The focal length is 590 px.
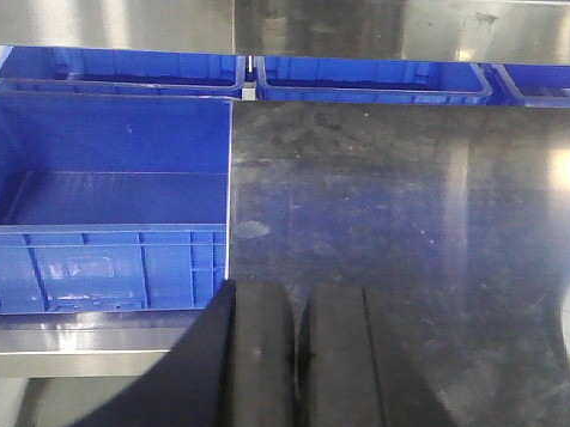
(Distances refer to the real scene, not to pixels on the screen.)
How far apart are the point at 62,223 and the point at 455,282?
2.458ft

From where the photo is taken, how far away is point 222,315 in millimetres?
104

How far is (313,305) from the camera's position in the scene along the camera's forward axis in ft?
0.354

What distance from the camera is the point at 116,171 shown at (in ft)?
3.505

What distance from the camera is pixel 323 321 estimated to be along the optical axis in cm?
10.3

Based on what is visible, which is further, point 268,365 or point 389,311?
point 389,311

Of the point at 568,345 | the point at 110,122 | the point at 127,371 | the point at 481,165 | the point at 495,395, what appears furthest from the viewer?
the point at 110,122

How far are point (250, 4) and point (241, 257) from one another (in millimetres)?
213

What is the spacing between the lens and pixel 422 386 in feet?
0.288

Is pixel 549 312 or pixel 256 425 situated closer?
pixel 256 425

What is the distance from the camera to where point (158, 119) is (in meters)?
0.999

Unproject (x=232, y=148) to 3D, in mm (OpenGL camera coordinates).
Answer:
(-42, 53, -475)

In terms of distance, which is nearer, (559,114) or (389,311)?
(389,311)

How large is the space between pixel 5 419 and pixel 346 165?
100.1cm

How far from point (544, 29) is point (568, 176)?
128 mm

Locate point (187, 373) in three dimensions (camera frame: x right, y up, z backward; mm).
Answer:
(-14, -23, -86)

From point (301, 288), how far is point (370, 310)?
0.868 ft

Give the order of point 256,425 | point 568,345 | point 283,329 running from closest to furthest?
point 256,425 → point 283,329 → point 568,345

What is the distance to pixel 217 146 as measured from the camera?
3.419 ft

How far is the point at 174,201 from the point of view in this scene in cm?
101.5

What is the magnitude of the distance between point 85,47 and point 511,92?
79.1cm

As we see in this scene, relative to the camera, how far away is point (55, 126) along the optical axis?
3.273ft

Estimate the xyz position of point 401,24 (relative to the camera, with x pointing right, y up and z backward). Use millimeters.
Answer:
(97, 157, -487)
